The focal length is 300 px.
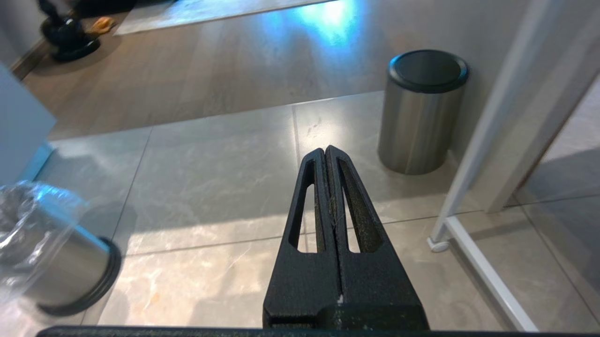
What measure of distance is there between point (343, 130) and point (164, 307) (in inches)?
30.69

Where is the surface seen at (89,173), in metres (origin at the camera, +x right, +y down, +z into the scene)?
(-0.789, 0.006, 1.116)

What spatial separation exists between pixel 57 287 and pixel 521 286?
111.1cm

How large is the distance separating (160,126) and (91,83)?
64.5cm

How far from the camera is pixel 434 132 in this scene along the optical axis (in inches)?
32.50

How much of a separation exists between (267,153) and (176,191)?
0.33 metres

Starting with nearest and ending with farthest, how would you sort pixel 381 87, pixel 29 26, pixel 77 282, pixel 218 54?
pixel 77 282 → pixel 381 87 → pixel 218 54 → pixel 29 26

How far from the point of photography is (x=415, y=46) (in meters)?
1.40

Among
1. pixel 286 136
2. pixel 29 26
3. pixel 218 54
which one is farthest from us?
pixel 29 26

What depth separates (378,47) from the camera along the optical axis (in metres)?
1.43

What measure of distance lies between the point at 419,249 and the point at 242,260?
470mm

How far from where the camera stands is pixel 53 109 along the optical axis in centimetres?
143.2

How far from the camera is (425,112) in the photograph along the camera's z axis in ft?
2.54

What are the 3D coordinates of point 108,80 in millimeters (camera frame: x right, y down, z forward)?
(-990, -470, 1537)

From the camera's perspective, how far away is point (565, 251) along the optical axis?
74.4 cm

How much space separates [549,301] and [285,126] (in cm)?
91.2

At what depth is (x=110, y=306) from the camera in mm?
790

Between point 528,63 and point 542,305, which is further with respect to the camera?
point 542,305

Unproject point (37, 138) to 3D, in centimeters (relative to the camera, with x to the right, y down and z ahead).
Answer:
(-95.7, -12.2, 108.7)

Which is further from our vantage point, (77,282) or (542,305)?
(77,282)

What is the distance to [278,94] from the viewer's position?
50.56 inches

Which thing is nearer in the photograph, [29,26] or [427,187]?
[427,187]

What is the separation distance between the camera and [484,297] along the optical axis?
0.69 metres
